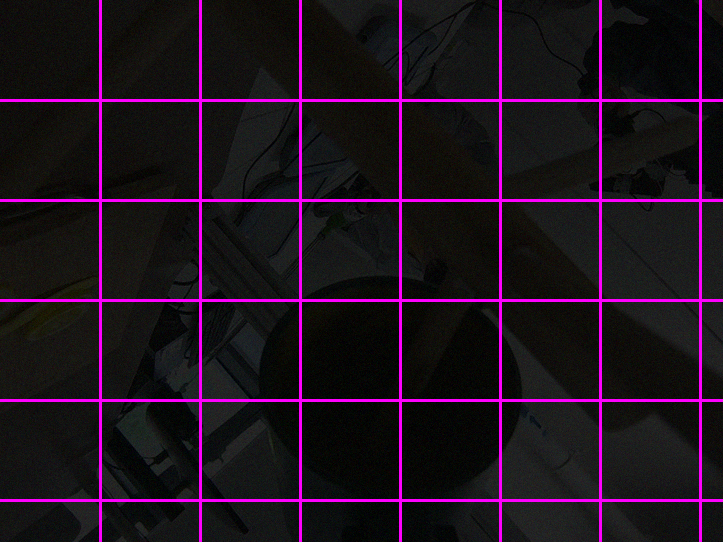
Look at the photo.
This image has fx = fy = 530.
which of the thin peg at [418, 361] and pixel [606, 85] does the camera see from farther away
The more distant is pixel [606, 85].
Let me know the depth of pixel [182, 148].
It's 453 mm away.
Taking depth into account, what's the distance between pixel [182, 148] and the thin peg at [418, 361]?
About 366 mm, straight-line.
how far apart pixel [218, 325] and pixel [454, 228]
Best guess: 1352 mm.
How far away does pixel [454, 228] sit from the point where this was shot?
It's 133 mm away.
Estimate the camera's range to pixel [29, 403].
I'd say 664 mm.
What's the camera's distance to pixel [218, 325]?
Roughly 1412 mm from the viewpoint.
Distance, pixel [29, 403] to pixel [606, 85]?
It's about 1162 mm.
